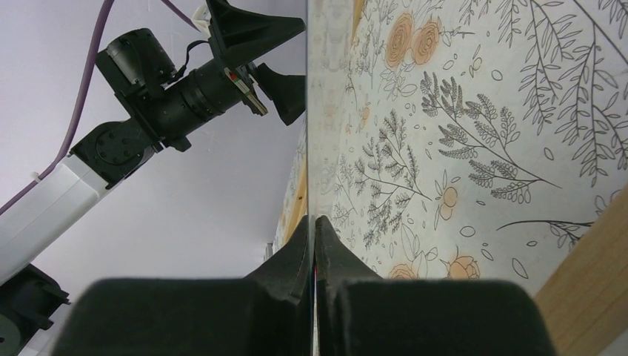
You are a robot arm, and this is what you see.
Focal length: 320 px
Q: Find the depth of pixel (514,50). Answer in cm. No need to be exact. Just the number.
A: 14
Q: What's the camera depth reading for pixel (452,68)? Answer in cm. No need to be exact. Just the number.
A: 18
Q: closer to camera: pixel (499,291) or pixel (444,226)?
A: pixel (499,291)
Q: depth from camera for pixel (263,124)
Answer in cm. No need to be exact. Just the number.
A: 58
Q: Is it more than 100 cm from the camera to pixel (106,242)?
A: nope
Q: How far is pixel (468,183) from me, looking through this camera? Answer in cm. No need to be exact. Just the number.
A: 15
